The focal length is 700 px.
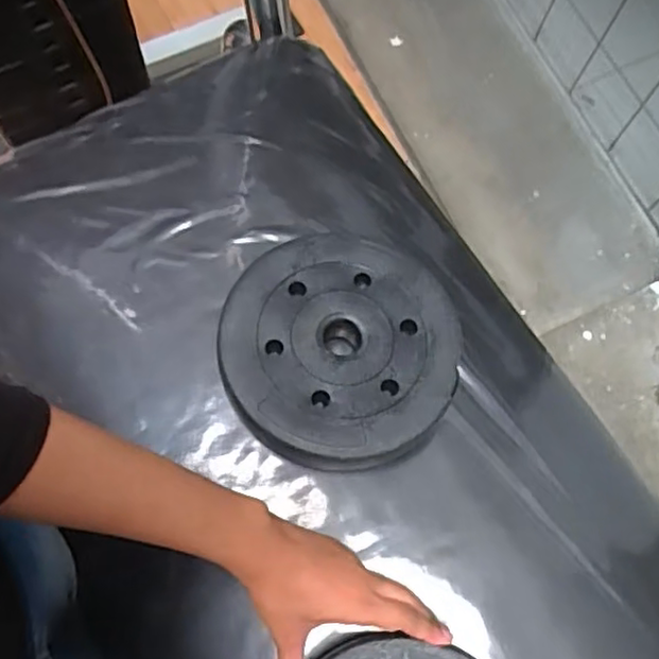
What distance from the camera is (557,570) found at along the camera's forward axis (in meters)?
0.521

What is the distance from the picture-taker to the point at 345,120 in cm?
70.3

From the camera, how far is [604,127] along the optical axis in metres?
1.358

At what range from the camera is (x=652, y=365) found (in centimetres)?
118.6

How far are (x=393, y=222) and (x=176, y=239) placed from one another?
0.638 feet

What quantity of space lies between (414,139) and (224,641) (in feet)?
3.513

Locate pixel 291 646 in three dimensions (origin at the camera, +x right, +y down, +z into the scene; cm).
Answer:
(-2.5, 21.0, 45.5)

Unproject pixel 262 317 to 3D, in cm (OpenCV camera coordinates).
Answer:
(-5.2, -0.9, 54.4)

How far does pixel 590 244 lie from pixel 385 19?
23.44 inches

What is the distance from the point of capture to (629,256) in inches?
51.35

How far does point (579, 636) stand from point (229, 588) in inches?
10.26

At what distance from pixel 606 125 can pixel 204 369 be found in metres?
1.107

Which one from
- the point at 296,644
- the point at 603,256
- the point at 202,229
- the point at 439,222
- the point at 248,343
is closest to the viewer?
the point at 296,644

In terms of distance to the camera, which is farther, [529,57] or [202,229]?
[529,57]

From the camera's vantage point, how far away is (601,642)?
50.7cm

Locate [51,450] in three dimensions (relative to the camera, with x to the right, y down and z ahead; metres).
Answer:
(-0.138, 0.060, 0.347)

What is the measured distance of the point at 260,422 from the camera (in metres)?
0.517

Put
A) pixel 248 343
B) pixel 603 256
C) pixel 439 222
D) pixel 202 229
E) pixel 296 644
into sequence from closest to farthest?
1. pixel 296 644
2. pixel 248 343
3. pixel 202 229
4. pixel 439 222
5. pixel 603 256

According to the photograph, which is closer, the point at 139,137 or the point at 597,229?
the point at 139,137

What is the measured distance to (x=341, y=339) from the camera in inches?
22.71

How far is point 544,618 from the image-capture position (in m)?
0.507

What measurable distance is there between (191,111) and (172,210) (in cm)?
12.0
